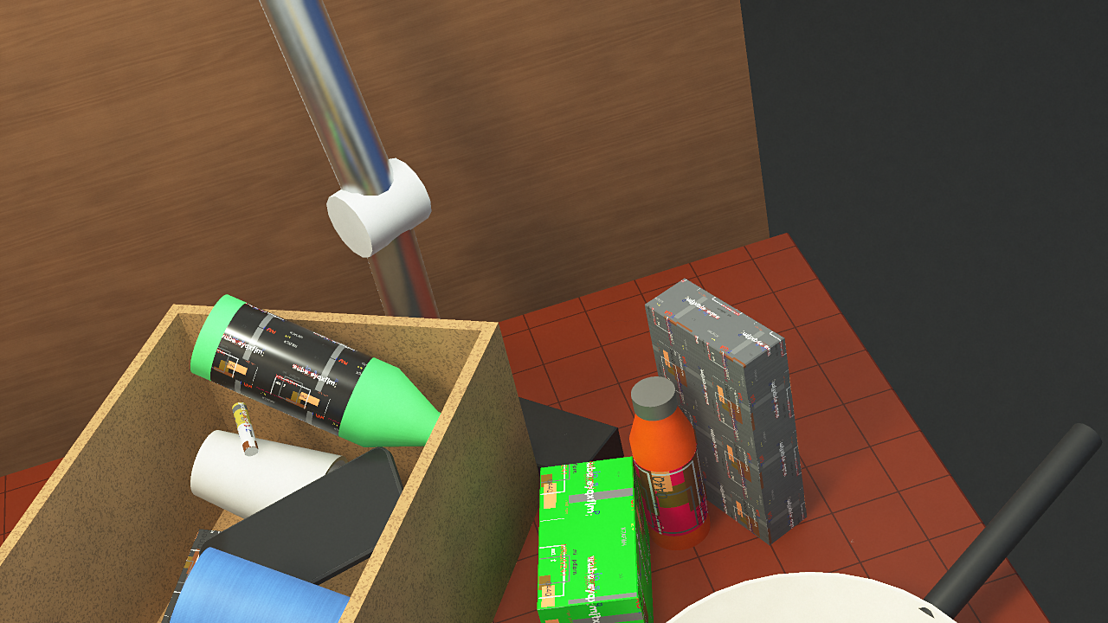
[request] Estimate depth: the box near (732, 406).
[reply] About 107.5 cm from the camera.
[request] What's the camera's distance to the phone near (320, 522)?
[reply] It's 109.8 cm away.
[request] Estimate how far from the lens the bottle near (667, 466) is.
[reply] The bottle near (667, 466) sits about 110.1 cm away.
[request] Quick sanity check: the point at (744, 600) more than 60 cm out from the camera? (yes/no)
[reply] Yes
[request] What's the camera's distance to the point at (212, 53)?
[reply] Close to 128.4 cm.
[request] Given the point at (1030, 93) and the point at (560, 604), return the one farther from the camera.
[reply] The point at (1030, 93) is farther.
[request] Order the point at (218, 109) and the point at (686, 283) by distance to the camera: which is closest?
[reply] It's the point at (686, 283).
